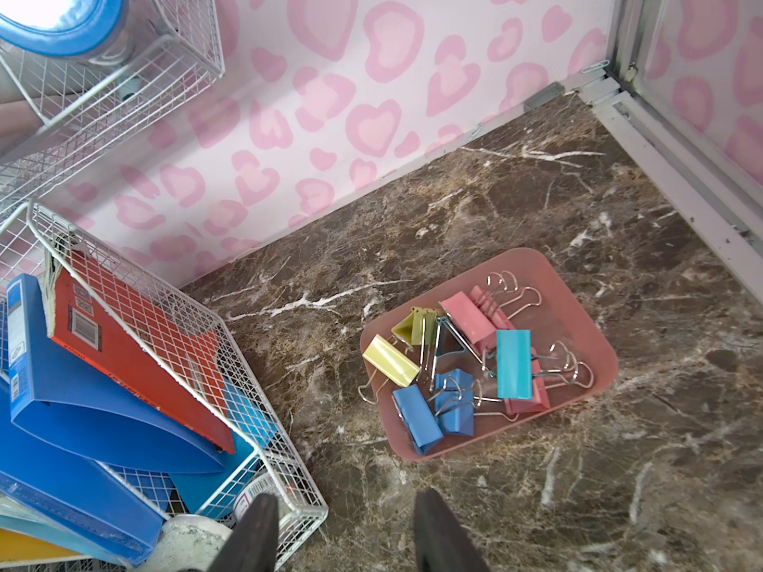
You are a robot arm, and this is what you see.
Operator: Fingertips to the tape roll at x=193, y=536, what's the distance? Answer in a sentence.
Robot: Measured at the fingertips, my distance to the tape roll at x=193, y=536 is 27.0 centimetres.
